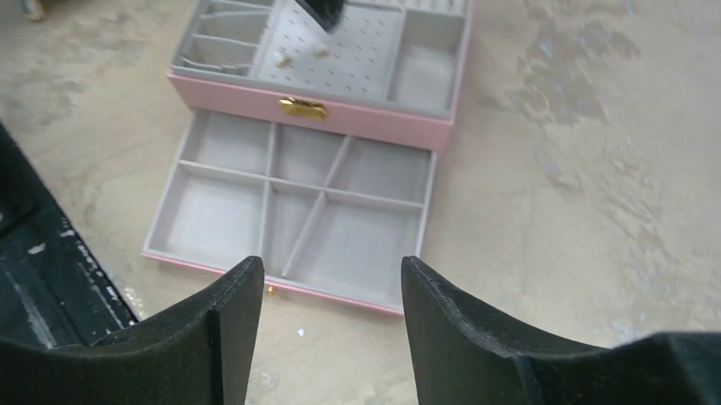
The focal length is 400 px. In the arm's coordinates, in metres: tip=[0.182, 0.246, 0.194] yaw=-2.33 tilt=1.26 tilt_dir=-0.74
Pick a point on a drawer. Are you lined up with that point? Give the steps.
Drawer: pixel (304, 197)
Spot straight below the gripper: (348, 323)
Error right in the image: about -0.038 m
Error up in the image: about 0.106 m
Image right, in the arm's axes = (cos(yaw), sin(yaw)) = (cos(-2.33), sin(-2.33)) = (-0.688, -0.725)
Image up, in the arm's axes = (-sin(yaw), cos(yaw)) = (0.725, -0.688)
Move = error right * image right + error up * image up = -0.038 * (-0.688, -0.725) + 0.106 * (0.725, -0.688) = (0.103, -0.045) m
Target = tip + move = (0.182, 0.246) + (0.103, -0.045) = (0.285, 0.201) m
Length of the move = sqrt(0.103^2 + (-0.045)^2) = 0.112 m
Lined up (within 0.02 m)? 0.112 >= 0.02, so no
